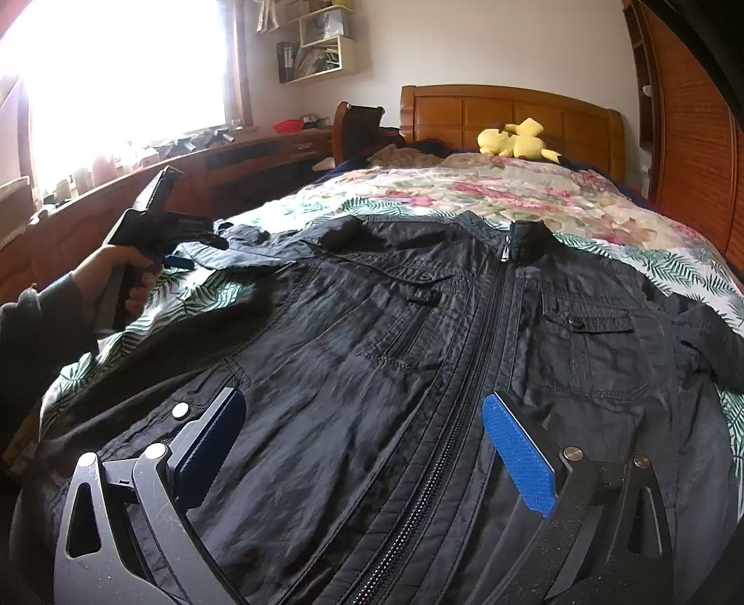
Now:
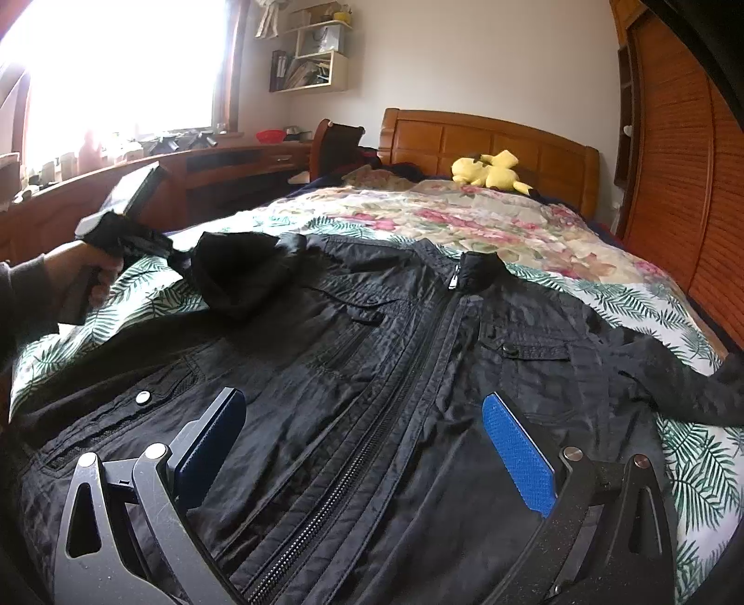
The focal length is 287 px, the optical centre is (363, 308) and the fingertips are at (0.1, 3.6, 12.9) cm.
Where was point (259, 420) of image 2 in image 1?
[320, 426]
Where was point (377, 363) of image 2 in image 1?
[443, 347]
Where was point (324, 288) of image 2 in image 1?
[371, 264]
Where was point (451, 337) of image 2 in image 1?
[516, 312]
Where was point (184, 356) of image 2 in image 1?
[224, 357]
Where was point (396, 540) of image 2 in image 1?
[489, 553]
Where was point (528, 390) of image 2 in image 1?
[601, 366]
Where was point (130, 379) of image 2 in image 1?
[165, 390]
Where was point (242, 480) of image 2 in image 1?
[309, 503]
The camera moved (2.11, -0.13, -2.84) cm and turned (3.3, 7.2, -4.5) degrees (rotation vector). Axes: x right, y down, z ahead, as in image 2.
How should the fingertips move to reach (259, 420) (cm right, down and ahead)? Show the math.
In image 1: (320, 426)
Lens distortion: too large to triangulate
Depth ≈ 17.9 cm
Right of the camera ≈ -7.2 cm
Down from the camera ≈ 7.8 cm
Offset = (right, down, depth) - fingertips = (-7.2, 7.8, 17.9) - (0.1, 3.6, 12.9) = (-7.3, 4.2, 5.0) cm
Is that point where the fingertips would close? no
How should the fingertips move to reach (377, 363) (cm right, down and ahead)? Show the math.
In image 1: (443, 347)
Lens distortion: too large to triangulate
Depth ≈ 26.3 cm
Right of the camera = (x - centre x) * depth / focal length = (377 - 363) * 26.3 / 287 = 1.3 cm
Down from the camera = (y - centre y) * depth / focal length = (363 - 308) * 26.3 / 287 = 5.0 cm
Offset = (right, down, depth) - fingertips = (1.3, 5.0, 26.3) - (0.1, 3.6, 12.9) = (1.2, 1.4, 13.4) cm
Is that point where the fingertips would close? no
